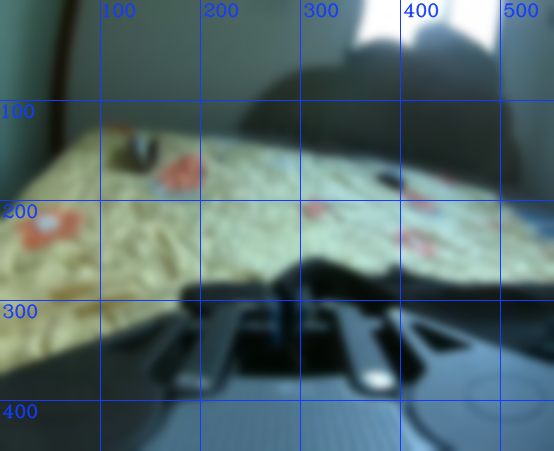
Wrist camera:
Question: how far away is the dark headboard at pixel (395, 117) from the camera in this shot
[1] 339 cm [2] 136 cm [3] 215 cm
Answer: 2

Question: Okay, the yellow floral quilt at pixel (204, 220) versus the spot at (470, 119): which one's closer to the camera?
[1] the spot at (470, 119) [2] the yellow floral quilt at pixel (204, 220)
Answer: 2

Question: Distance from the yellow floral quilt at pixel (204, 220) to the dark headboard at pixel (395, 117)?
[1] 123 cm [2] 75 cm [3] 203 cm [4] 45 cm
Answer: 1

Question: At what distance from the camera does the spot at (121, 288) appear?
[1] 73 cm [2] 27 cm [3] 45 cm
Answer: 2

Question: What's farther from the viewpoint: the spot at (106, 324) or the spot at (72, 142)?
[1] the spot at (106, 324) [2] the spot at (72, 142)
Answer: 2

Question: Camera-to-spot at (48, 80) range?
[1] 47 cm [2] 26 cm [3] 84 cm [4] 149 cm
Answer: 3

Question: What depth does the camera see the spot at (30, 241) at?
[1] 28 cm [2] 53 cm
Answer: 1

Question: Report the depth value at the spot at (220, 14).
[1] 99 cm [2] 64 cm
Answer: 1

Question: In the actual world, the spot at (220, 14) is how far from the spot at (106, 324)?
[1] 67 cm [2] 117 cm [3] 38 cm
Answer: 2

